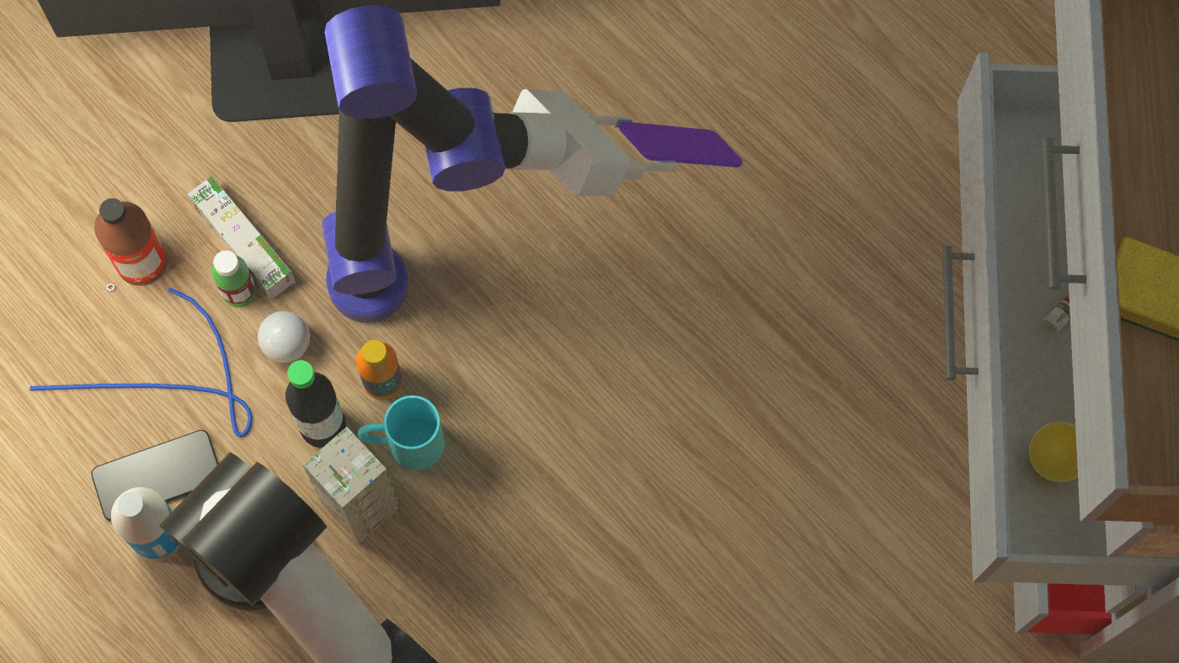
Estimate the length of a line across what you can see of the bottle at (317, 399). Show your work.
True size: about 5.8 cm
Endpoints: (290, 412), (334, 393)
Size in the image = sqrt((334 - 290)^2 + (412 - 393)^2) = 48 px
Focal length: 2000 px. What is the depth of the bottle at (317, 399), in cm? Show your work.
Distance from the camera = focal length * true size / size in the image = 2000 * 5.8 / 48 = 241.7 cm
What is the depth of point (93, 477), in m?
2.555
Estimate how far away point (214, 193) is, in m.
2.646
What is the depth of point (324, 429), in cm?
250.7
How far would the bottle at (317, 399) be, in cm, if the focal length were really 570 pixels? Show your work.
Distance from the camera = focal length * true size / size in the image = 570 * 5.8 / 48 = 68.9 cm
